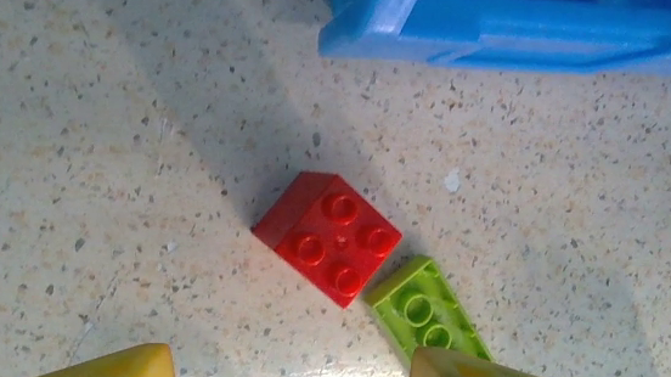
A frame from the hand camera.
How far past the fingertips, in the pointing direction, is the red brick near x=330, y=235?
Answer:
6.0 centimetres
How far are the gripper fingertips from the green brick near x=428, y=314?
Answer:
11.3 centimetres
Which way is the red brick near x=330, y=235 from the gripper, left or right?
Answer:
right
